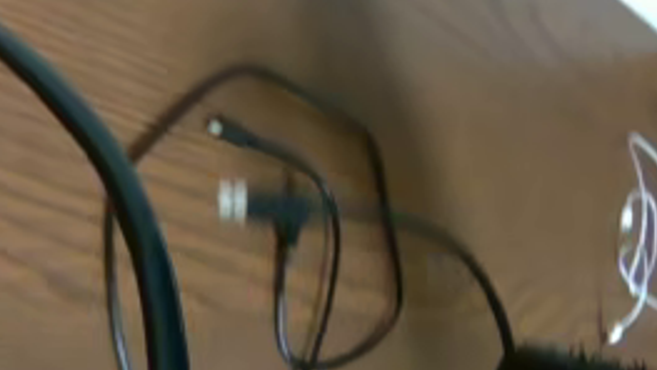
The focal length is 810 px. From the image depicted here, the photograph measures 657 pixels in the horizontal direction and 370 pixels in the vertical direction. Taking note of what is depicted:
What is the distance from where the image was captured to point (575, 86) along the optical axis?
816mm

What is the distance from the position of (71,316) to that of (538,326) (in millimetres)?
485

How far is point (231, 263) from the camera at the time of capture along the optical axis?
0.438m

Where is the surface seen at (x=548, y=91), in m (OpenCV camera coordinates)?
(0.190, -0.084, 0.765)

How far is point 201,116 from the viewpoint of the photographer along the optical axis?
0.421 metres

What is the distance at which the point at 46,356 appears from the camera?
13.57 inches

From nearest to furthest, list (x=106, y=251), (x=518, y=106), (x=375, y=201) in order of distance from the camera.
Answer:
(x=106, y=251) < (x=375, y=201) < (x=518, y=106)

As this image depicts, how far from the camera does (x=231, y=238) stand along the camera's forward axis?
43.8cm

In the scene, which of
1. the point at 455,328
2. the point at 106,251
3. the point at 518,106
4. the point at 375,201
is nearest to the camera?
the point at 106,251

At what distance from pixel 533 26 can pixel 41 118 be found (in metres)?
0.514

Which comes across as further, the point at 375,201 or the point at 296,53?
the point at 375,201

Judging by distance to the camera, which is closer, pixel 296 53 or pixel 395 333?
pixel 296 53

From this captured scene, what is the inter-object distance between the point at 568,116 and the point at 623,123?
0.473ft

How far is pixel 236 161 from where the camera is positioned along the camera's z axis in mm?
442

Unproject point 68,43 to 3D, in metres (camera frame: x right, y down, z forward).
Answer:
(-0.118, -0.064, 0.353)

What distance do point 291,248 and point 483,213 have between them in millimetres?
236

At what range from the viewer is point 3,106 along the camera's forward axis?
0.326 m

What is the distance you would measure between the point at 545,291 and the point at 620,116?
9.92 inches

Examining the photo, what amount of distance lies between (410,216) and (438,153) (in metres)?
0.058

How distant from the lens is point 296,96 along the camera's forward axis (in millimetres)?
484

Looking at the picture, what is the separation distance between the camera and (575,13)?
2.689 feet

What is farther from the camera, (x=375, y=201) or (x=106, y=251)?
(x=375, y=201)

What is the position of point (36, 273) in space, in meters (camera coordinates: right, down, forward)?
(-0.127, 0.039, 0.340)
